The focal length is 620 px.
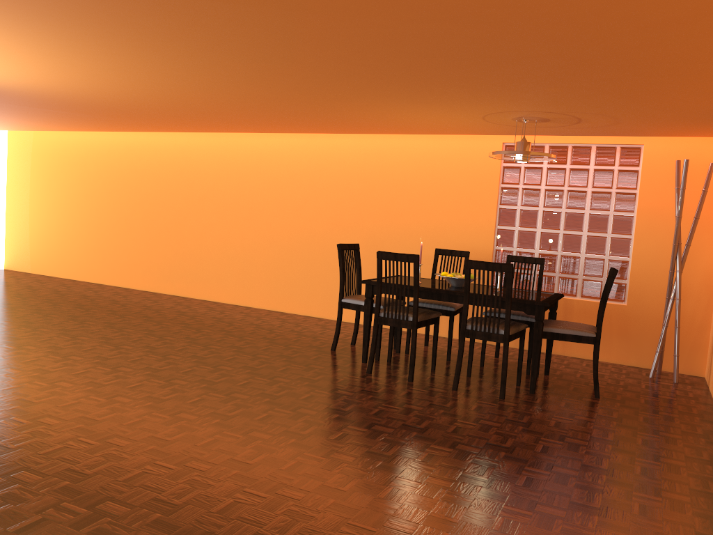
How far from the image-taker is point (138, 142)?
22.7 feet

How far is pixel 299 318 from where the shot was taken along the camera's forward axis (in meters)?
5.89

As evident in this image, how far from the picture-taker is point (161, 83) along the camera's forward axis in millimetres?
3714

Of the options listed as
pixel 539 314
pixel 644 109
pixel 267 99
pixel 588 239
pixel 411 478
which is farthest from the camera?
pixel 588 239

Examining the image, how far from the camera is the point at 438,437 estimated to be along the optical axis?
2913 millimetres

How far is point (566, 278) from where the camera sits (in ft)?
16.5

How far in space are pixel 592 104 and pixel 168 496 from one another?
2.88 meters

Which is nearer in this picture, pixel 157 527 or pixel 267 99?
pixel 157 527

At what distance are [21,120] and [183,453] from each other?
4.95 m

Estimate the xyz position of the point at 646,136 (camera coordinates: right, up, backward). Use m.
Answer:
(2.03, 0.92, -4.33)

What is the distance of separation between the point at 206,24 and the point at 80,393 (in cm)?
195

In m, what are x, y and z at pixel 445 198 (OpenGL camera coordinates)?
(0.78, 0.61, -5.43)

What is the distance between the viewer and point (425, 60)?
2739mm

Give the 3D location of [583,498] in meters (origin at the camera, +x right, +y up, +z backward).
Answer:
(0.87, -0.88, -2.36)

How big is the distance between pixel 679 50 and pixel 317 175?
3.98 m

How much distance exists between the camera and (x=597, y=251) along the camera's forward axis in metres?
4.93

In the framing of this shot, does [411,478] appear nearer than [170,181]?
Yes

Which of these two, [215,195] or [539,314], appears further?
[215,195]

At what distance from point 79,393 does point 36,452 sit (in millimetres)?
788

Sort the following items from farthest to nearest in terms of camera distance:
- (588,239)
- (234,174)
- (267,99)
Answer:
(234,174) > (588,239) > (267,99)

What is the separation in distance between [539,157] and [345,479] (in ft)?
8.33

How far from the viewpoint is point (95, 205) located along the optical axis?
7.27m

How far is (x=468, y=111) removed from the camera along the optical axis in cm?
389
